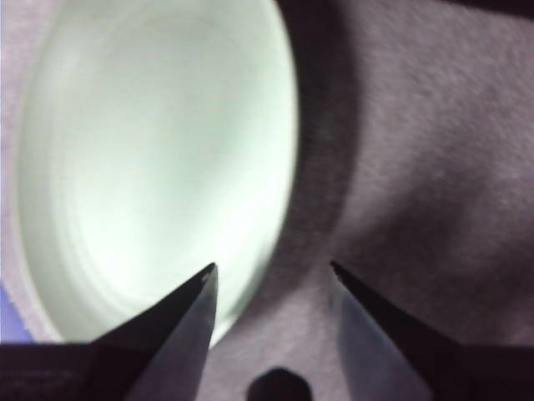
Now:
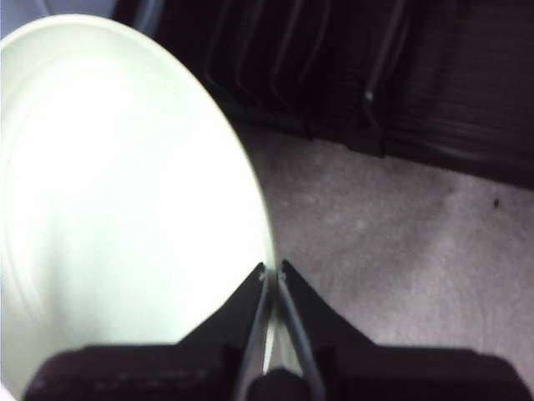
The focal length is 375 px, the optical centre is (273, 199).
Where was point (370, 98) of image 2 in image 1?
out of view
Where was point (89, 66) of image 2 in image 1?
out of view
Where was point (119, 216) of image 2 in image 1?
out of view
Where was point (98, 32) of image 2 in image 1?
out of view
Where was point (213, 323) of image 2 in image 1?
on the gripper
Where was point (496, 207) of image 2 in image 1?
out of view
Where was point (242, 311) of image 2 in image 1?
on the gripper
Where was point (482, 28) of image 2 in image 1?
out of view
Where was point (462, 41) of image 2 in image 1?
out of view
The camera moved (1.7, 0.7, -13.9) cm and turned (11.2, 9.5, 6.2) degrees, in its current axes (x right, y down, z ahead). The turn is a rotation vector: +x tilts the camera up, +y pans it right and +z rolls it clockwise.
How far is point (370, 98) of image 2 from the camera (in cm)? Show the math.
Same point in image 1: out of view, so can't triangulate
Depth ≈ 17.5 cm
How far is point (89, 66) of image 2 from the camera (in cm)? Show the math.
Same point in image 1: out of view, so can't triangulate
Depth ≈ 15.8 cm
